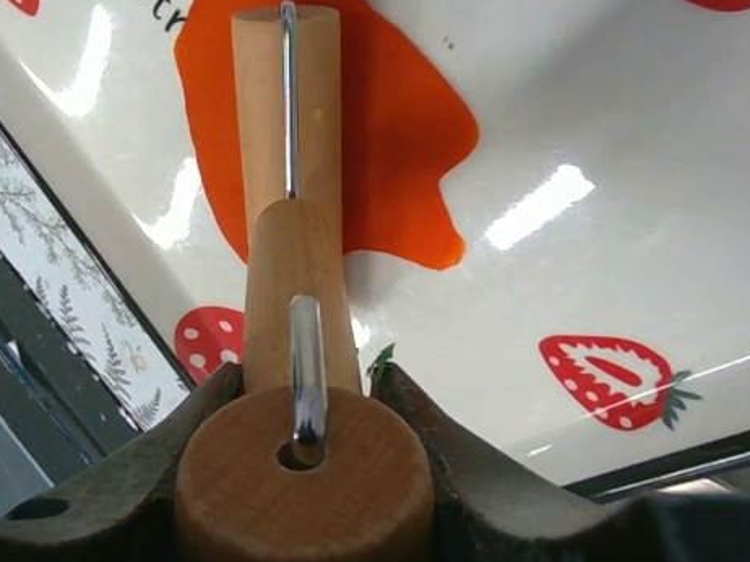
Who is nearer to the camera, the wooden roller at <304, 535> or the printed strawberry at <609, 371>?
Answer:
The wooden roller.
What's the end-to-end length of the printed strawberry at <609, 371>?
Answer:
About 0.043 m.
